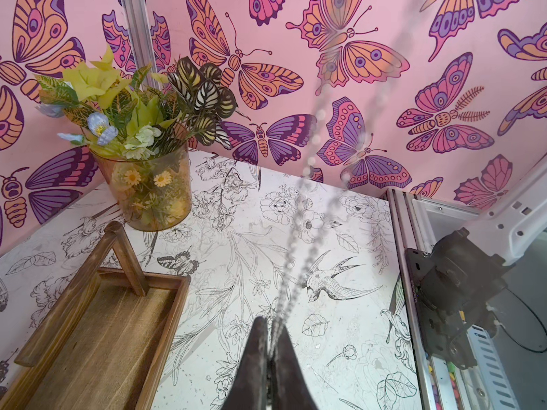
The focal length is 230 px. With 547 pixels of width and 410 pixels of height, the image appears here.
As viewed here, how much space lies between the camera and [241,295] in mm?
402

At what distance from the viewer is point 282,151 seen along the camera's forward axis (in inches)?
26.98

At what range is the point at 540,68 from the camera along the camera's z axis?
0.437m

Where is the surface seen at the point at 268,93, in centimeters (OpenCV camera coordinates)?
(-1.5, -27.5, 59.8)

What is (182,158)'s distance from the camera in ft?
1.412

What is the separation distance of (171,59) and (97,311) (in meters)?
0.591

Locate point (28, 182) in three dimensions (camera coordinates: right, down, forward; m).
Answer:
(-0.477, -0.042, 0.439)

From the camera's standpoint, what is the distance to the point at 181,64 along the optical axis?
34.0cm

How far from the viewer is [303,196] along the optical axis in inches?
23.96

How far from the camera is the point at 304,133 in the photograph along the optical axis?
0.636 metres

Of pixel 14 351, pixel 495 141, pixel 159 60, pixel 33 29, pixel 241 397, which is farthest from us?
pixel 159 60

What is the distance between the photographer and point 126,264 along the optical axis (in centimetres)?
32.2

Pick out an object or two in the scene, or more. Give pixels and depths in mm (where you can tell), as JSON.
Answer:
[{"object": "necklace", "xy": [292, 251]}, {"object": "tray", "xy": [102, 337], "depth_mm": 331}]

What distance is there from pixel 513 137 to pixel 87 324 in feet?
2.887

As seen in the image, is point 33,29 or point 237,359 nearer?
point 237,359

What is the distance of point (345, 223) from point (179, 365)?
0.416m

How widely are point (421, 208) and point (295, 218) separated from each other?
35.0cm

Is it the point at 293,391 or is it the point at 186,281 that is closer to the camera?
the point at 293,391
